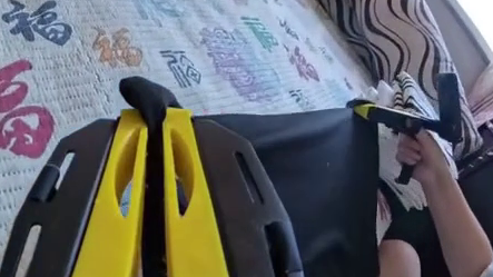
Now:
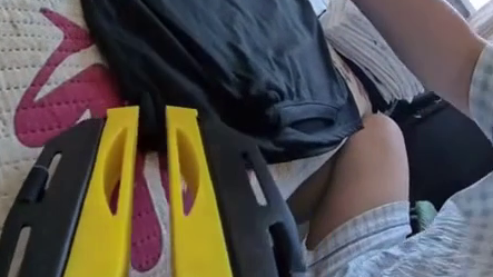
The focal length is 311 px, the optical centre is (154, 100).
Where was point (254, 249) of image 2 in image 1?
on the gripper
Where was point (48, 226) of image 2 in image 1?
on the gripper
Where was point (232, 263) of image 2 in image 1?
on the gripper
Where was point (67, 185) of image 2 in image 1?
on the gripper
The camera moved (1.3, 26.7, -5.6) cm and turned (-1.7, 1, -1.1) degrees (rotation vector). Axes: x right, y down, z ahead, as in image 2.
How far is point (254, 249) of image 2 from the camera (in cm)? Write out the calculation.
In image 1: it moves with the camera, so can't triangulate
Depth ≈ 6.7 cm
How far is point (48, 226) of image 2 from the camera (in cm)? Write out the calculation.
In image 1: it moves with the camera, so can't triangulate
Depth ≈ 7.3 cm
